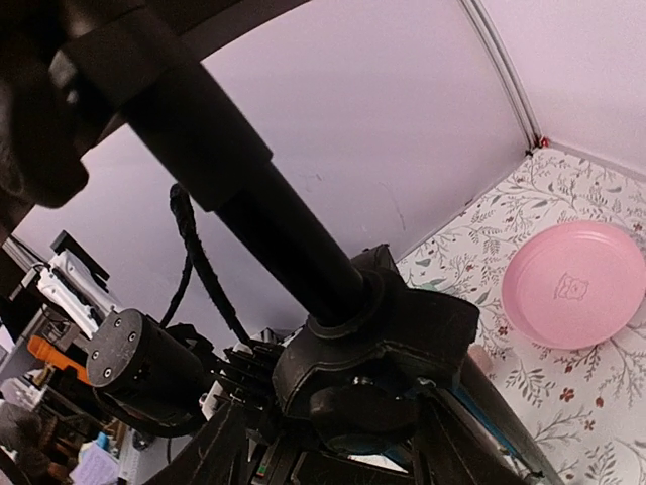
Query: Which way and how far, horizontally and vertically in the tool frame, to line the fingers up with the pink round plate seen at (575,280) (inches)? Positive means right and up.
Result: (12.8, -4.4)
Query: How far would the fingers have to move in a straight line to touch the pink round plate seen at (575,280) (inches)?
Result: 16.5
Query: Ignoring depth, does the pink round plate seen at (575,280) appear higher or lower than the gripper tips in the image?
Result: higher
